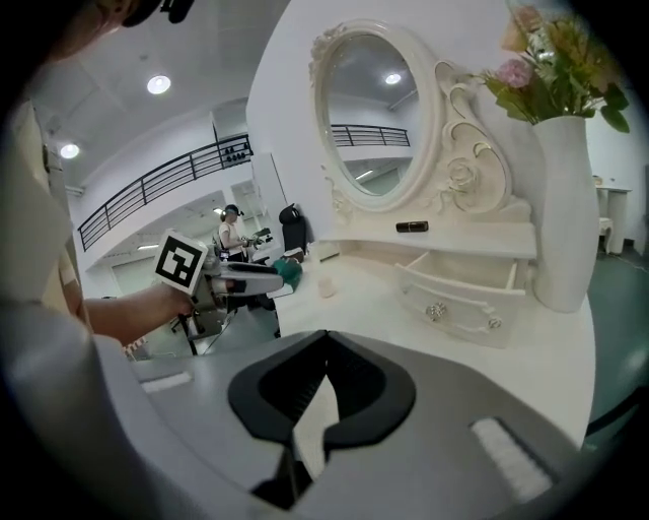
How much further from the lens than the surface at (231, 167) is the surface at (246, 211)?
I'd say 775 mm.
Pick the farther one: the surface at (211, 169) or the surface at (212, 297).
I think the surface at (211, 169).
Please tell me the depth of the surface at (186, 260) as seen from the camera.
It's about 152 mm away.
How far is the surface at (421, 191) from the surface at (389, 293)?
About 255 mm.
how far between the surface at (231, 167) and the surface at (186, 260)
Around 4153 mm, point to point.
